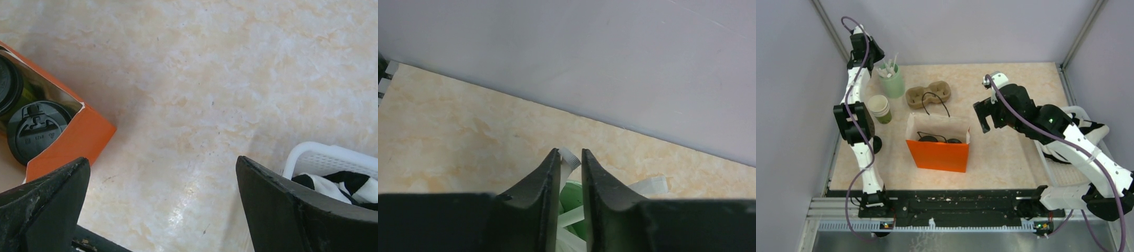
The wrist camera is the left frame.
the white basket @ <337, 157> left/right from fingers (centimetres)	26.1 right
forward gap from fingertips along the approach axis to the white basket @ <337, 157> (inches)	4.8
